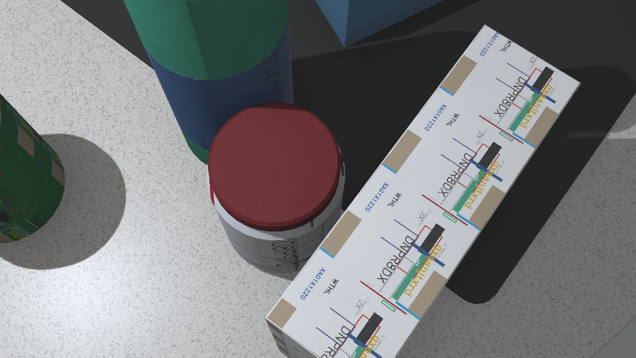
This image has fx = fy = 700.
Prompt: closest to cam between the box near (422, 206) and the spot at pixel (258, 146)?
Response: box near (422, 206)

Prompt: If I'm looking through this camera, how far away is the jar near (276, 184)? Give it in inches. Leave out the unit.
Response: 15.9

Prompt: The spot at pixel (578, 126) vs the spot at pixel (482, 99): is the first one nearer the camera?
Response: no

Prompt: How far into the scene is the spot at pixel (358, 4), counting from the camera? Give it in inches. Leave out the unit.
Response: 20.6

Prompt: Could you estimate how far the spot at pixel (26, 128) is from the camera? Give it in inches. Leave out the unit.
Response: 18.4

